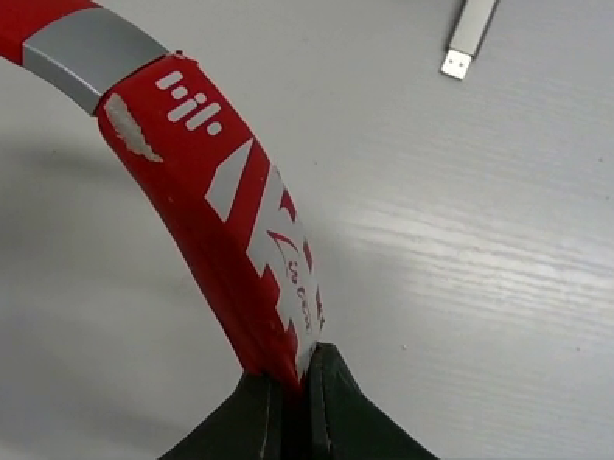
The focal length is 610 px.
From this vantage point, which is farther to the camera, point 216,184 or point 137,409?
point 137,409

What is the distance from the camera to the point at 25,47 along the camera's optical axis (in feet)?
0.311

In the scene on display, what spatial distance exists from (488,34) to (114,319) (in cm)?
25.0

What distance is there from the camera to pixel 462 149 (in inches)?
12.55

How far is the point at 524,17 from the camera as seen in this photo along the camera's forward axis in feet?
1.046

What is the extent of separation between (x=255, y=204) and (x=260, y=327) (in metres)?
0.022

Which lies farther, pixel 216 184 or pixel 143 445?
pixel 143 445

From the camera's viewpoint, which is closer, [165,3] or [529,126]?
[529,126]

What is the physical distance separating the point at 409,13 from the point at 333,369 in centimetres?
25.5

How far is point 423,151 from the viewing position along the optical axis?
321mm

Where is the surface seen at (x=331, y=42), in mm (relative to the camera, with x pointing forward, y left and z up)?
(330, -13, 99)

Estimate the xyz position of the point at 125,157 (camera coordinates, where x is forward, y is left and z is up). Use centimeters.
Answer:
(9.7, 2.9, 1.1)

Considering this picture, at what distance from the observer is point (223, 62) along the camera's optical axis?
33.6 centimetres

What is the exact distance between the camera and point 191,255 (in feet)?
0.344

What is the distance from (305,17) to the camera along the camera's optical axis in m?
0.332

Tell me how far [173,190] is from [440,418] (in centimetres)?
25.4

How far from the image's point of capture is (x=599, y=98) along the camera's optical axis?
1.024ft
